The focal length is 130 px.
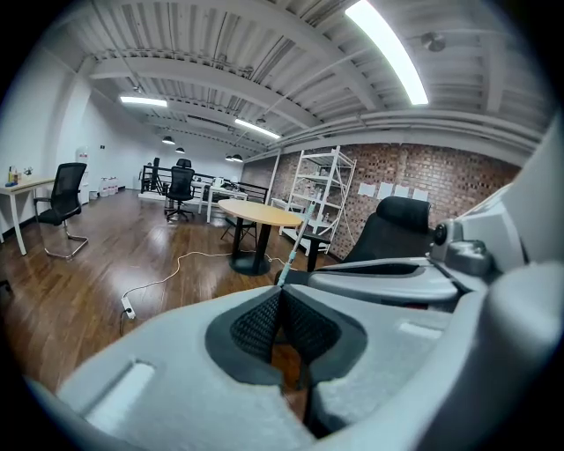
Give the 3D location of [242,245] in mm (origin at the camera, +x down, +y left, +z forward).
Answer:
(383, 671, 2208)

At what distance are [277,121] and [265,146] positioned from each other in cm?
219.2

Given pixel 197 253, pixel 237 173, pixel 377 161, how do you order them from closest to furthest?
pixel 197 253 → pixel 377 161 → pixel 237 173

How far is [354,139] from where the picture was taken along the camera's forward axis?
238.3 centimetres

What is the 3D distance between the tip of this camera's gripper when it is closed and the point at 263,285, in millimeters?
1484

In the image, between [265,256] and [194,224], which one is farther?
[194,224]

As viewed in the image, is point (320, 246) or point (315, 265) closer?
point (315, 265)

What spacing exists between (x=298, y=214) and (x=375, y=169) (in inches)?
72.11

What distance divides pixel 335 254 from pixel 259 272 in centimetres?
170.6

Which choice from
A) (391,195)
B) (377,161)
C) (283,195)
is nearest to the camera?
(391,195)

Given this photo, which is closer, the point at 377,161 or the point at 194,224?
the point at 377,161

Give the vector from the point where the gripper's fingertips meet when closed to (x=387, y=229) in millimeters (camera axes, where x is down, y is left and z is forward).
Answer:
(-13, -642, 589)

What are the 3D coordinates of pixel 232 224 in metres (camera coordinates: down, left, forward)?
(0.018, 0.744, 1.916)

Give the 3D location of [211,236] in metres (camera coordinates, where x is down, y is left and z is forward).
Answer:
(0.241, 1.248, 2.207)

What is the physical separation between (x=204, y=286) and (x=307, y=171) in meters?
3.509

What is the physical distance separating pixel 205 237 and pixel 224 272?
0.979 meters

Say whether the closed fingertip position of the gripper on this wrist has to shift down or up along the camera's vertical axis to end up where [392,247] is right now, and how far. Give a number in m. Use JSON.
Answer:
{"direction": "down", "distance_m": 0.088}

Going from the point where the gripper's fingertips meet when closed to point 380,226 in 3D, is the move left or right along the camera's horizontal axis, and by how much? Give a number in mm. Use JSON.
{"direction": "right", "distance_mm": 628}

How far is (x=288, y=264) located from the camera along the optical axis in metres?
0.636

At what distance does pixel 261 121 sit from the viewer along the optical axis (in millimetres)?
2627

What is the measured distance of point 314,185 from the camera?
3304mm

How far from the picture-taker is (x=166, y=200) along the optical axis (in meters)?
2.929

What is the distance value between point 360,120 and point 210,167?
18.970ft

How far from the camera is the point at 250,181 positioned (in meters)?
6.359

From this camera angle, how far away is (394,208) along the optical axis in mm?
667

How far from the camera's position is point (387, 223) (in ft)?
2.350

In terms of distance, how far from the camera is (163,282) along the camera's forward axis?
97.3 centimetres
